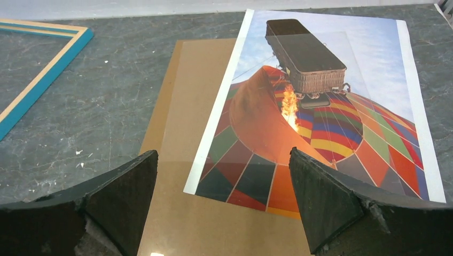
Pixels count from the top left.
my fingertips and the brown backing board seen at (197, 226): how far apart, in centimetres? 15.7 cm from the fingertips.
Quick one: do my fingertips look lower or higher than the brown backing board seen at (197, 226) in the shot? The fingertips are higher in the shot.
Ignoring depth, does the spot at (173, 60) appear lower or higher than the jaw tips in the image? In the image, the spot at (173, 60) appears higher than the jaw tips.
